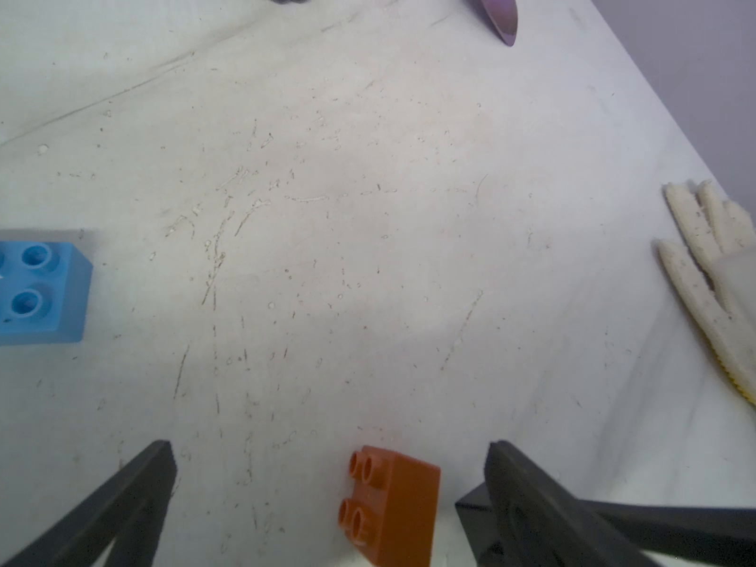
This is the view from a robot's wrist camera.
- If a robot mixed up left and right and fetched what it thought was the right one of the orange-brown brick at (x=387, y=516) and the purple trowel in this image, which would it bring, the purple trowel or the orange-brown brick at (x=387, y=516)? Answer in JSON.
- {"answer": "the orange-brown brick"}
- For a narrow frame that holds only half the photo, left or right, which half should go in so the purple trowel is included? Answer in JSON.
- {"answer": "right"}
